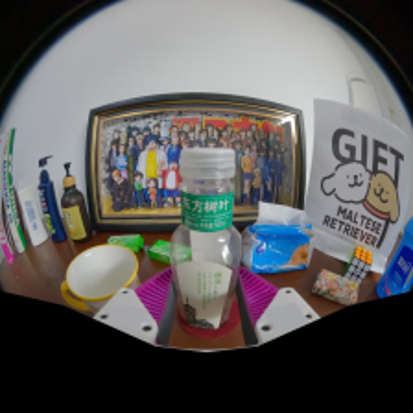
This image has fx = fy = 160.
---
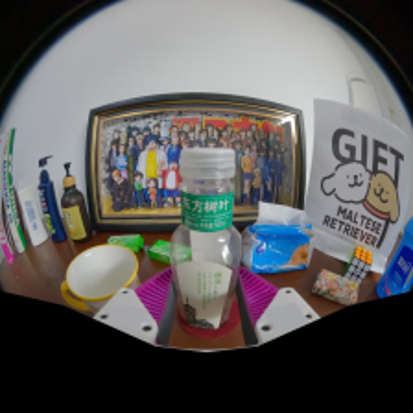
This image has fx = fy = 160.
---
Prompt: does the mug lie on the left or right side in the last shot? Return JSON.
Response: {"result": "left"}

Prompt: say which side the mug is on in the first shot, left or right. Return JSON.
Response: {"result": "left"}

